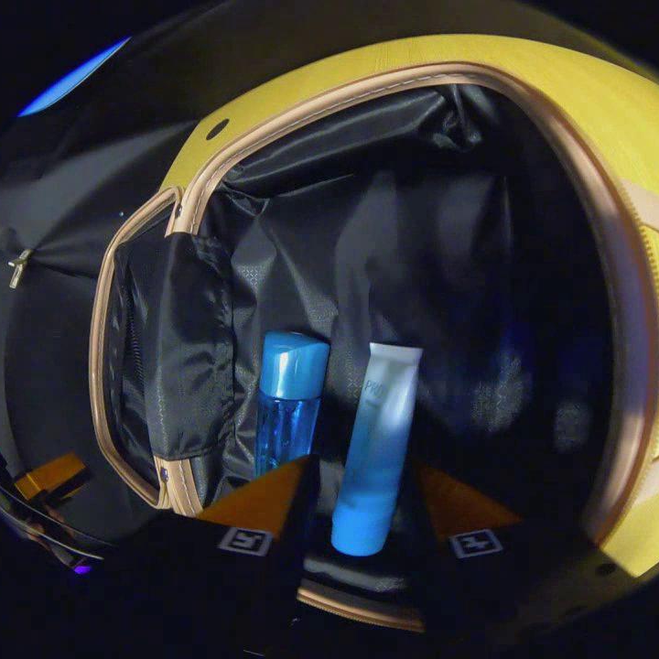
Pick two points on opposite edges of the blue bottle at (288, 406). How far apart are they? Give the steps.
Physical size ≈ 3.3 cm
Opposite edges: (258, 403), (319, 409)
Size in pixels = √((319 - 258)² + (409 - 403)²) = 61 px
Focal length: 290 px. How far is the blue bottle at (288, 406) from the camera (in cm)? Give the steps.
Depth = focal length × physical size / size in pixels = 290 × 3.3 / 61 = 15.7 cm
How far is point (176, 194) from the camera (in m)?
0.188
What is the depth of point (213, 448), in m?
0.175
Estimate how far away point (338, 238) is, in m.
0.175
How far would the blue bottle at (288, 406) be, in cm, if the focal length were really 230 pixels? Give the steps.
Depth = focal length × physical size / size in pixels = 230 × 3.3 / 61 = 12.4 cm
